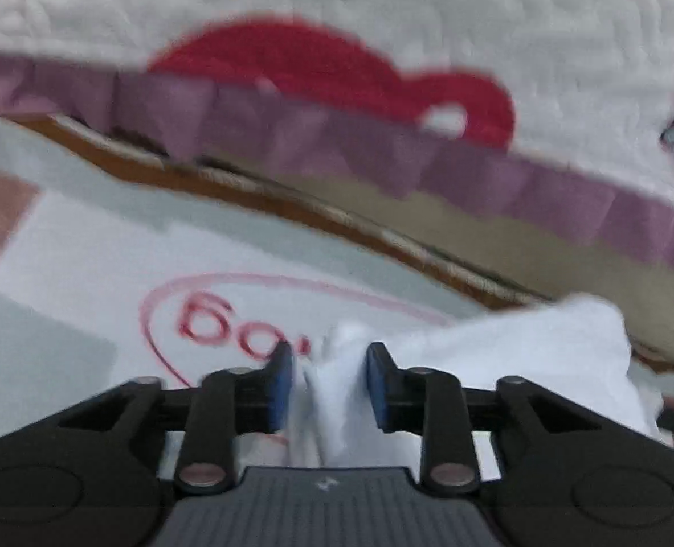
1. I want the one farther from the camera, the spot at <457, 460> or the spot at <658, 370>.
The spot at <658, 370>
2. Find the depth of the spot at <117, 250>.
0.178m
3. How far away from the viewer does the spot at <498, 186> sit?
0.222m
4. Depth estimate for the spot at <106, 444>, please.
0.063m
5. Compute the depth of the spot at <337, 297> in camera coordinates.
0.221m
